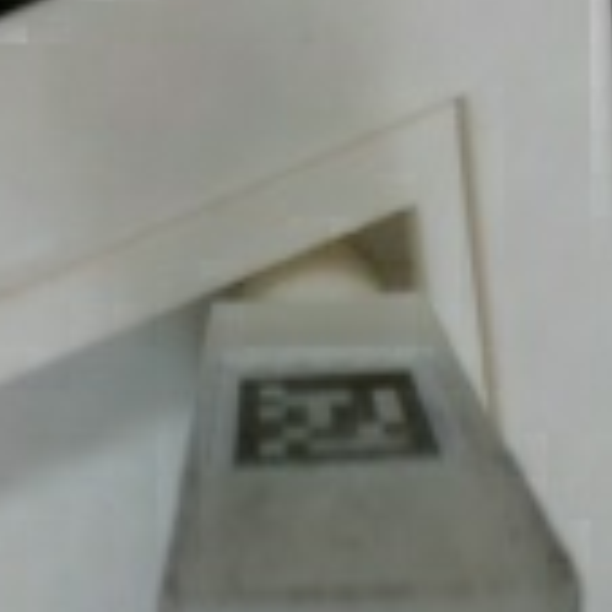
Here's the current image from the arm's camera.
the surface at (311,159) z distance from camera = 11.7cm
distance the surface at (89,533) to the surface at (83,268) = 4.2cm
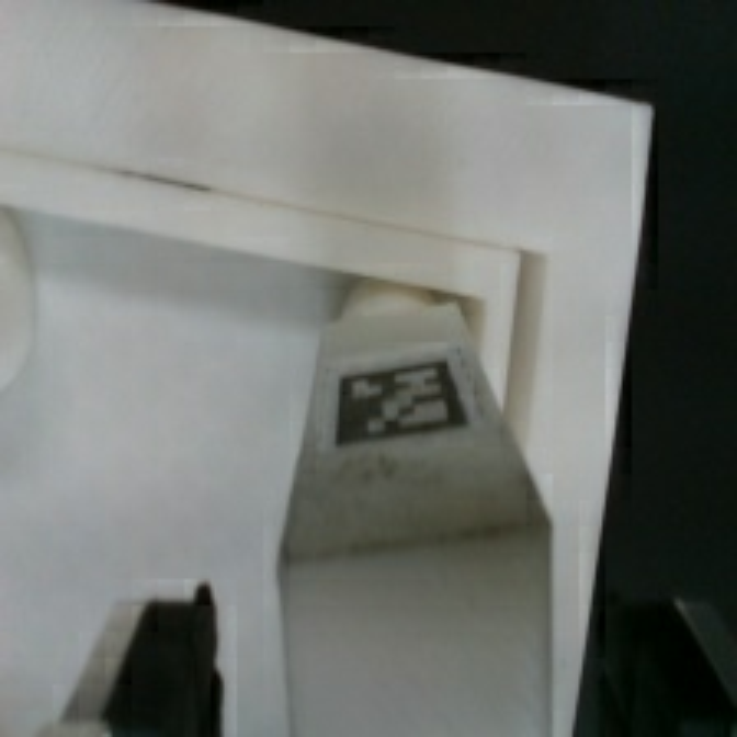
the surface at (27,274) z distance from camera = 14.2cm
distance the surface at (541,126) to the surface at (93,491) = 13.2cm
